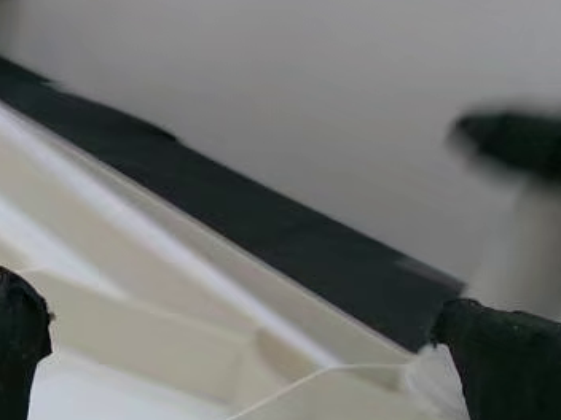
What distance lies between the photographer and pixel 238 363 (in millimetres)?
260

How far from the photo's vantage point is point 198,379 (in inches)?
10.10

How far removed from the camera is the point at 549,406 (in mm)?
79

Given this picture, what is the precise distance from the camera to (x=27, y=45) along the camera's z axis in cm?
77.5

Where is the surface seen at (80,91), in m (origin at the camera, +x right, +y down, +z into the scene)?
(-0.238, -0.142, 0.770)

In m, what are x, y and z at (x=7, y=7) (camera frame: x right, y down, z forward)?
(-0.331, -0.248, 0.774)

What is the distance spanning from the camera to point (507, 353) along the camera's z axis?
8.9cm

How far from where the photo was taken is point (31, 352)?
3.61 inches

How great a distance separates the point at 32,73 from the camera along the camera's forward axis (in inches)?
28.80

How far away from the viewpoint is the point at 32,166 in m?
0.312

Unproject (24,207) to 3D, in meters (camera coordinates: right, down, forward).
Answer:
(-0.124, -0.001, 0.308)

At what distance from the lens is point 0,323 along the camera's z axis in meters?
0.081
